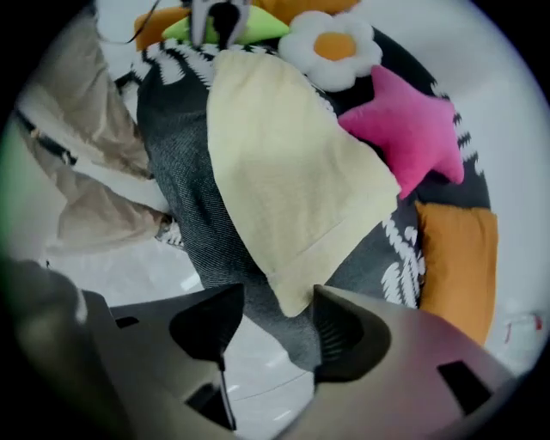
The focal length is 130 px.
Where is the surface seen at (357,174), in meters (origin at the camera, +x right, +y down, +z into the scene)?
(0.096, -0.054, 0.134)

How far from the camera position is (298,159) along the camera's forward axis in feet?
0.419

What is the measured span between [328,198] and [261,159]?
78 mm

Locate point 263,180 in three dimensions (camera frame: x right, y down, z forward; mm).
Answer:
(-12, -37, 119)

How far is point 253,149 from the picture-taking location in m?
0.122

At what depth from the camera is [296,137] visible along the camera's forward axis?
0.433ft

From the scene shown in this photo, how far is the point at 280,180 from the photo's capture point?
121mm

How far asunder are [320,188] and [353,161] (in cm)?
6.4

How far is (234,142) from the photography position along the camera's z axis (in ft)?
0.395

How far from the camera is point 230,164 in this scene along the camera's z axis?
11.8cm

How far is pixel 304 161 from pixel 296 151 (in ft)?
0.049

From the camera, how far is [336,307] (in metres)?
0.060

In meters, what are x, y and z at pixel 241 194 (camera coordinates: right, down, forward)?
(-0.032, -0.024, 0.115)

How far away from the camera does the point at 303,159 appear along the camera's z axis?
12.9 cm
